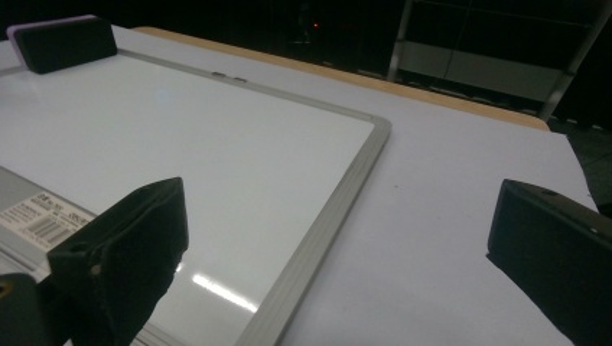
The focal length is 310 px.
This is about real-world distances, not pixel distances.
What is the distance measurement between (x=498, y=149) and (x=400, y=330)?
0.819 feet

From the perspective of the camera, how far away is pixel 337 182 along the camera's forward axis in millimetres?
256

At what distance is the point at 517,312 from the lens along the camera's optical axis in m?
0.178

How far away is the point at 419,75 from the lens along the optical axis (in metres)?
1.684

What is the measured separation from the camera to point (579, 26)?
1.307 metres

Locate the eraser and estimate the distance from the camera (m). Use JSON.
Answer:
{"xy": [65, 42], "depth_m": 0.385}

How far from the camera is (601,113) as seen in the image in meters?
1.719

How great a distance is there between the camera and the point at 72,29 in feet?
1.278

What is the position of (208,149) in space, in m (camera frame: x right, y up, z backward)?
(-0.086, 0.021, -0.280)

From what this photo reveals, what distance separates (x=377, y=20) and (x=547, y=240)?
1.854m

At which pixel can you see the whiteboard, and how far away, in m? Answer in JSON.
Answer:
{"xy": [181, 130], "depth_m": 0.301}

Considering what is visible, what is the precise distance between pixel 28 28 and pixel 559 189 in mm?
575

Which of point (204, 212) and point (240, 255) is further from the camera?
point (204, 212)

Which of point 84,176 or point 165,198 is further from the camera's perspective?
point 84,176

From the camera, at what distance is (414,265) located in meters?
0.199

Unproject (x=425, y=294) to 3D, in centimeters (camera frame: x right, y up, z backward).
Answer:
(7.0, -7.2, -18.4)

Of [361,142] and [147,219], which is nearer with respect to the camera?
[147,219]

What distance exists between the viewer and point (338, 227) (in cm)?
21.5

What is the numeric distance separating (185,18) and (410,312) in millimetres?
1745
